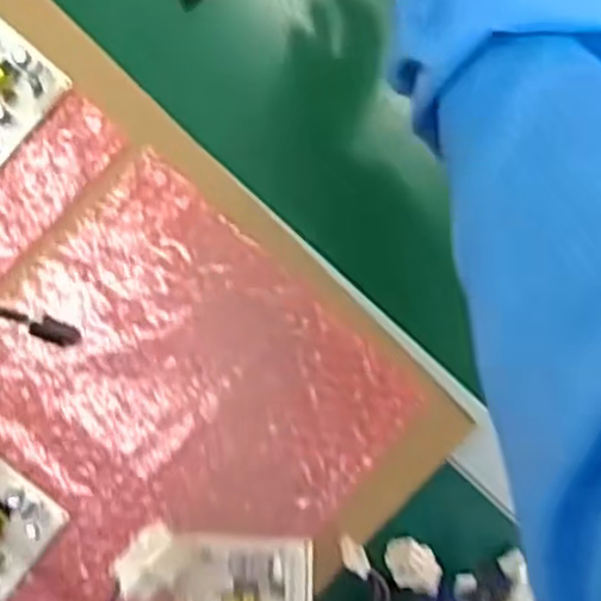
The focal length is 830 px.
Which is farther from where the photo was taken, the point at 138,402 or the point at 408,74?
the point at 138,402

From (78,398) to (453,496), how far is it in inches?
9.76

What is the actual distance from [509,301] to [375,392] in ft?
0.622

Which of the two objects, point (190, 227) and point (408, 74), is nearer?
point (408, 74)

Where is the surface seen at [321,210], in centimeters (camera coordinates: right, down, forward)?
(1.5, -7.0, 64.5)

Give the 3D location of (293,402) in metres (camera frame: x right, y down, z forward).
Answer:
(-0.005, 0.064, 0.531)

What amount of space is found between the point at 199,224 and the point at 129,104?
9.0 centimetres

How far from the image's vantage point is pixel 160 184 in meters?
0.529

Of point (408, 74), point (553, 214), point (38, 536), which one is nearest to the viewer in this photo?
point (553, 214)

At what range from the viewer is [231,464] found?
0.528 meters

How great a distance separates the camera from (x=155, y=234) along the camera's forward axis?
0.530 metres

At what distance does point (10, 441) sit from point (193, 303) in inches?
5.65

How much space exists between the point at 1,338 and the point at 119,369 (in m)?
0.076

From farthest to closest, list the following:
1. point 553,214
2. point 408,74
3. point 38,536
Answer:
point 38,536
point 408,74
point 553,214

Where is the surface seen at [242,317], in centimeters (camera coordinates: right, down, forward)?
(-3.8, 1.1, 53.3)

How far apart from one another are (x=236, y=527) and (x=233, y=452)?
1.81 inches

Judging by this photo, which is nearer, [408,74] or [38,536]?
[408,74]

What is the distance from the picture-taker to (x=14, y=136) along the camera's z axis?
20.44 inches

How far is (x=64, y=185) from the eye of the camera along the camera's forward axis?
0.525m

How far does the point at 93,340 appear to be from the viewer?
0.519 meters

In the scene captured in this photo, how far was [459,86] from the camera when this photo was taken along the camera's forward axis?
1.271ft

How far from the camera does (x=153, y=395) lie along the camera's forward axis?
0.525m

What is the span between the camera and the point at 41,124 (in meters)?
0.522
